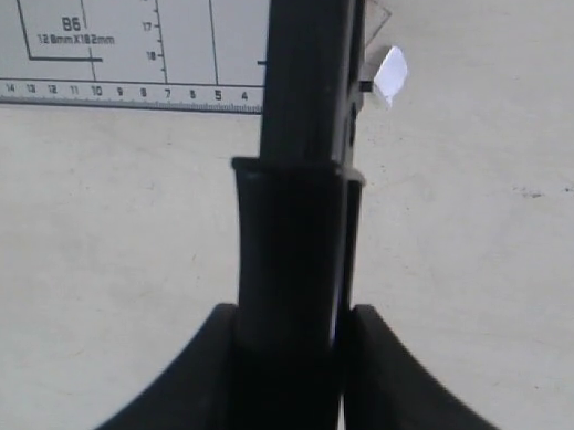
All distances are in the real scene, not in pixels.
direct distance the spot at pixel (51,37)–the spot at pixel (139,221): 0.104 meters
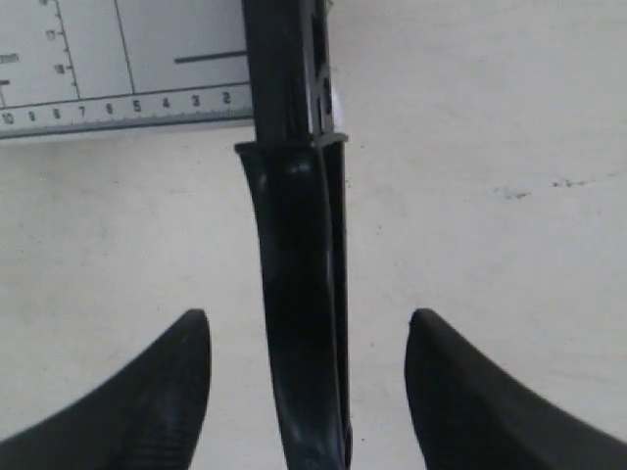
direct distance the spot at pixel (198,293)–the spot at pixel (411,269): 0.095 meters
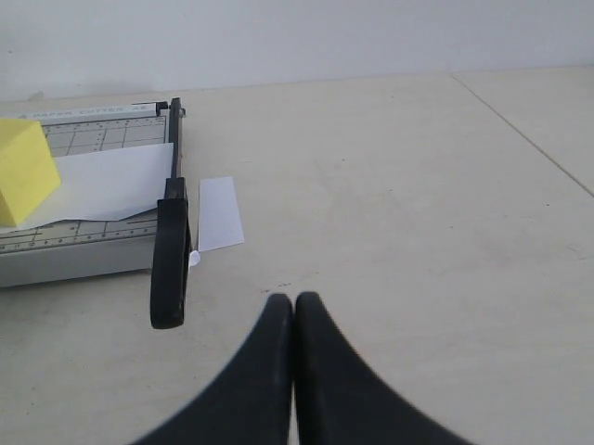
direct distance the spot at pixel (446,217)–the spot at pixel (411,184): 0.057 meters
